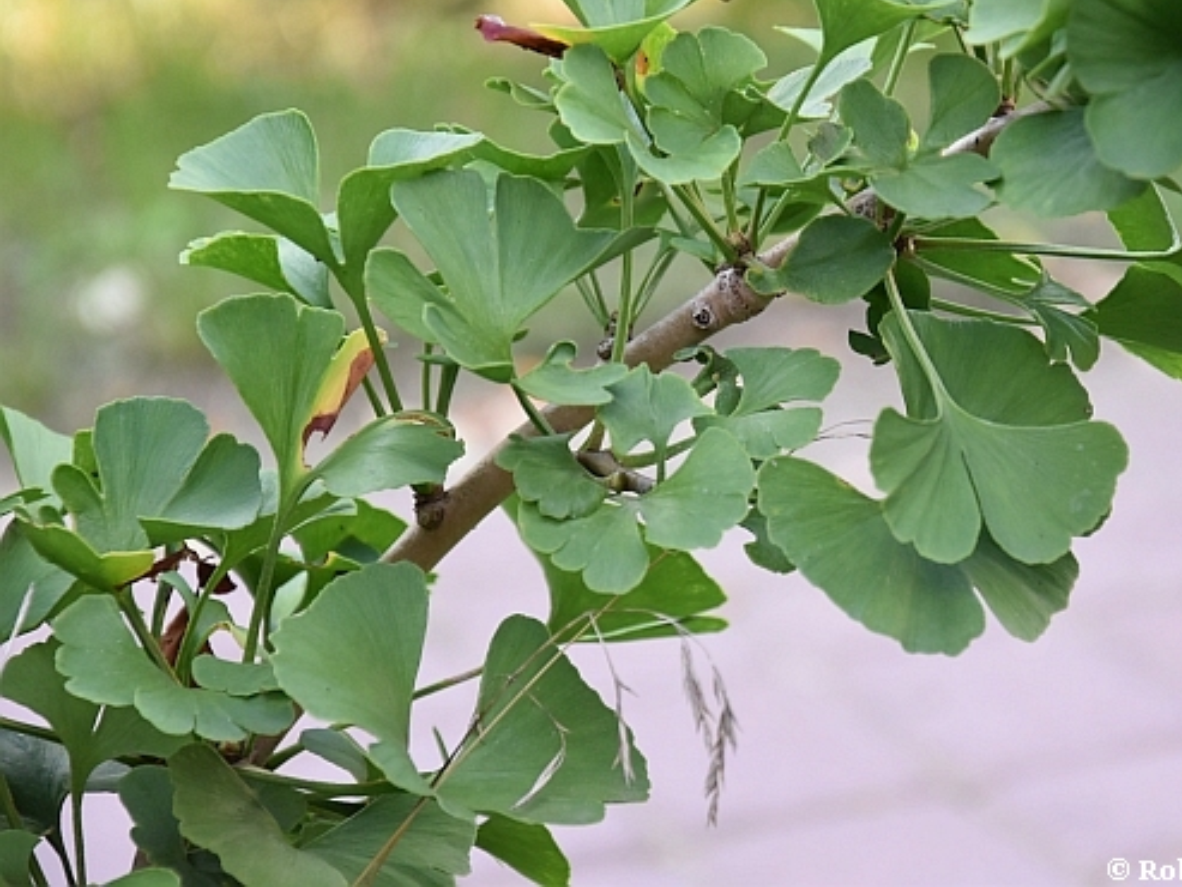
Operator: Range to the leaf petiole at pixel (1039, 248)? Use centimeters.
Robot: That's 69.2 centimeters.
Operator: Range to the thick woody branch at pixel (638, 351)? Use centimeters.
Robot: That's 71.8 centimeters.
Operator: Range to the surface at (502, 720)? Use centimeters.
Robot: That's 68.7 centimeters.
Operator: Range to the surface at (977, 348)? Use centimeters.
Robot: That's 69.0 centimeters.
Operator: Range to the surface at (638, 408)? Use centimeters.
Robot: That's 66.2 centimeters.
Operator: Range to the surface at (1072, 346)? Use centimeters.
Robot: That's 70.9 centimeters.
